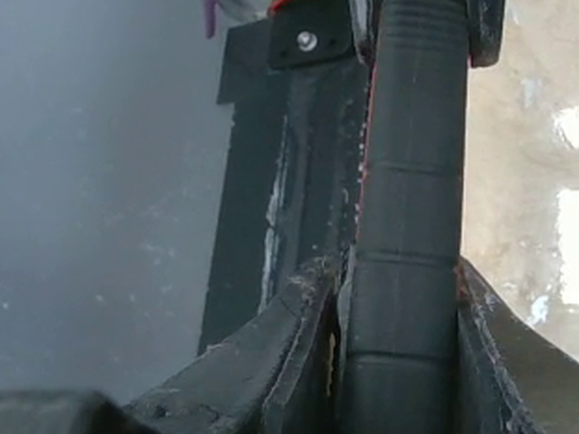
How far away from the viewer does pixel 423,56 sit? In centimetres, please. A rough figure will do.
13 centimetres or so.

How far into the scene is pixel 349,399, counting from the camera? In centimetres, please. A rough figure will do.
About 10 centimetres from the camera.

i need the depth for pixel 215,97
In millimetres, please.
It's roughly 559 millimetres from the lens.

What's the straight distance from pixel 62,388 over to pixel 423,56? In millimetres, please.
Just about 484 millimetres.

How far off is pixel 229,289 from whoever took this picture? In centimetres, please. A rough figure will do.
Depth: 49 centimetres.

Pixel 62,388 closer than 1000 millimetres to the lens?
yes

